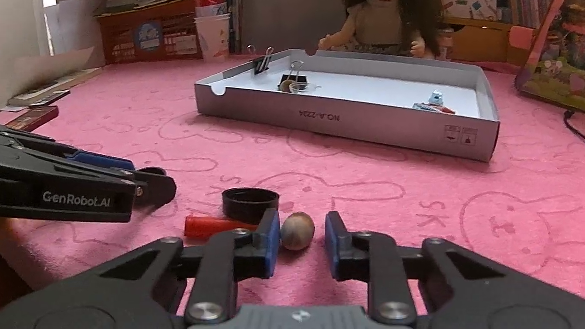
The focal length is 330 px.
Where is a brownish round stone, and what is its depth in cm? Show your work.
Position in the image: (298, 231)
Endpoints: (297, 211), (297, 252)
Span in pixels = 252 − 211 = 41 px
Real span ≈ 2.0 cm
Depth = focal length × real span ÷ span in pixels = 330 × 2.0 ÷ 41 = 16.1 cm
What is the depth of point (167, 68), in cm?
63.5
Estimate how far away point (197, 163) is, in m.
0.250
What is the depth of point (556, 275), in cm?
12.0
